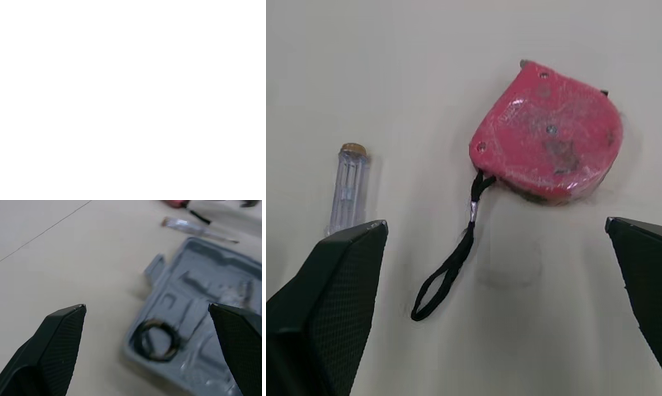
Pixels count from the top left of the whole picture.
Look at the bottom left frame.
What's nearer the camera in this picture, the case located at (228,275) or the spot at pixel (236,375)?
the spot at pixel (236,375)
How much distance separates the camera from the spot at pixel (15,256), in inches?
10.0 in
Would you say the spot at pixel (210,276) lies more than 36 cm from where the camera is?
no
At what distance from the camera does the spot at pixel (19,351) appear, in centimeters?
6.1 cm
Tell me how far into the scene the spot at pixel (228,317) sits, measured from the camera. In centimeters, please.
8.2 cm
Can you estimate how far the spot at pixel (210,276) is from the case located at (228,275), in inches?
1.0 in
